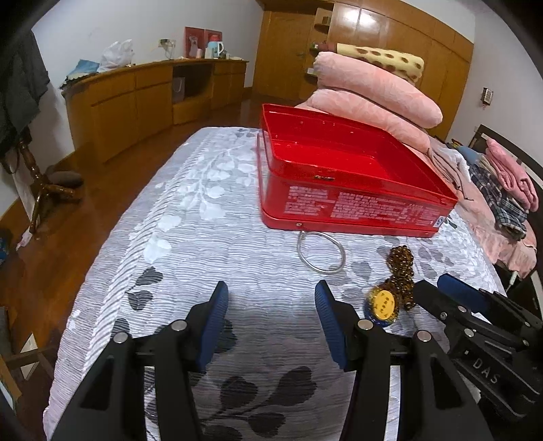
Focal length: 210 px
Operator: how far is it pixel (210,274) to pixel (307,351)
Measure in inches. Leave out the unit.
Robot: 3.5
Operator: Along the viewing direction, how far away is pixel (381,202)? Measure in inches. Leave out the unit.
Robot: 7.0
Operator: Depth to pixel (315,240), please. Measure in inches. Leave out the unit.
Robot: 7.6
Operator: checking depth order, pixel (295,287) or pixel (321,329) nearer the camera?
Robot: pixel (321,329)
